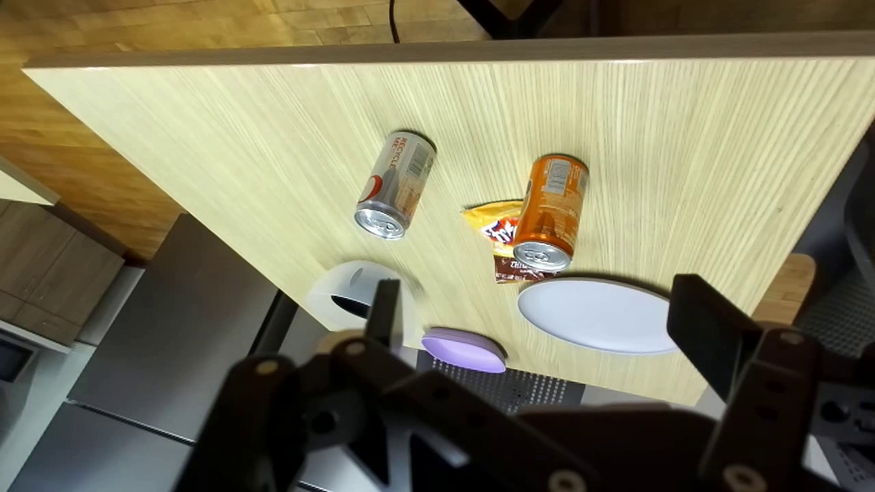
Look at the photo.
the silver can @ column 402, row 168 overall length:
11cm
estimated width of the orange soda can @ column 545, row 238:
5cm
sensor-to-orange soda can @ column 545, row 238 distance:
43cm
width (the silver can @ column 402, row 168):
5cm
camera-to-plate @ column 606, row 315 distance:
74cm
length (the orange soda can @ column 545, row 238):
11cm
